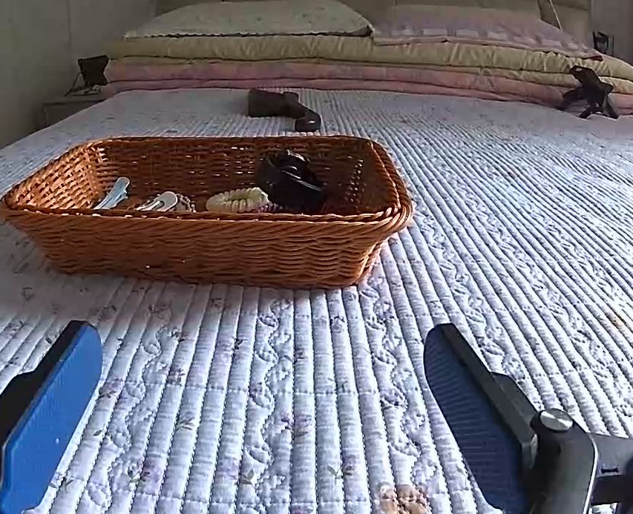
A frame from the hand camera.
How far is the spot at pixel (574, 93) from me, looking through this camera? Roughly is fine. 1114mm
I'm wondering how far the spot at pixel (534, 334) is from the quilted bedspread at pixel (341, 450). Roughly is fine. 151mm
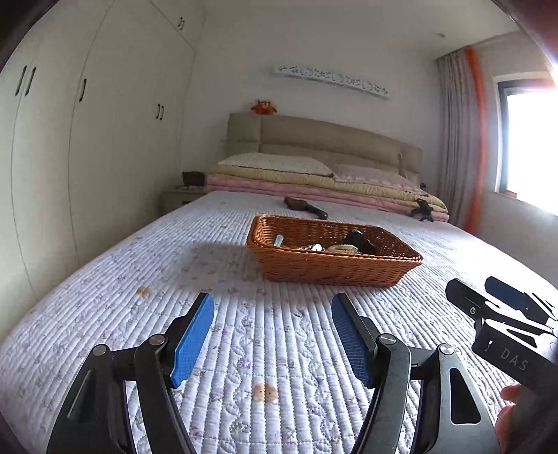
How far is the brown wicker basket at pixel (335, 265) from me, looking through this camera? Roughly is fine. 294mm
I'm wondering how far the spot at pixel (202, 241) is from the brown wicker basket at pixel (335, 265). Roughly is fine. 281mm
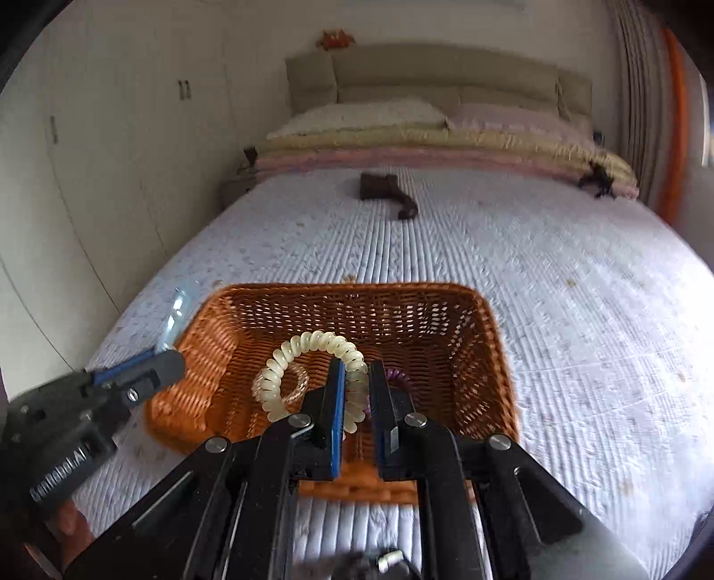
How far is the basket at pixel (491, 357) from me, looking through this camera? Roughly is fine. 187mm
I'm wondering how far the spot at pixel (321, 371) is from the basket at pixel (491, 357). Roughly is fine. 150mm
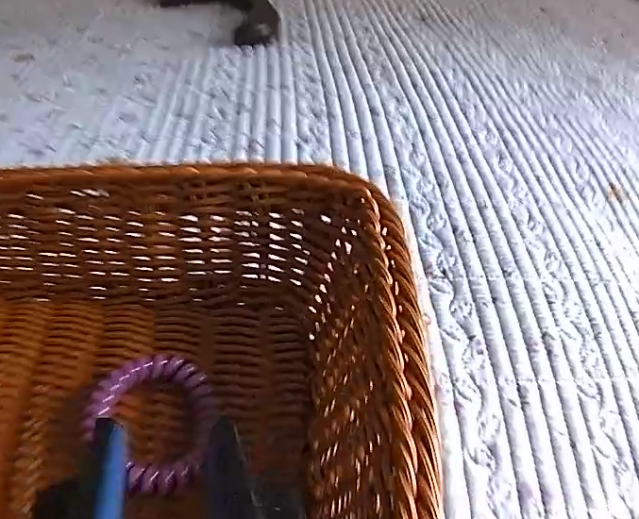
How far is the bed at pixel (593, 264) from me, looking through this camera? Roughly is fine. 320mm
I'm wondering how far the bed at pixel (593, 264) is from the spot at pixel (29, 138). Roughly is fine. 381mm
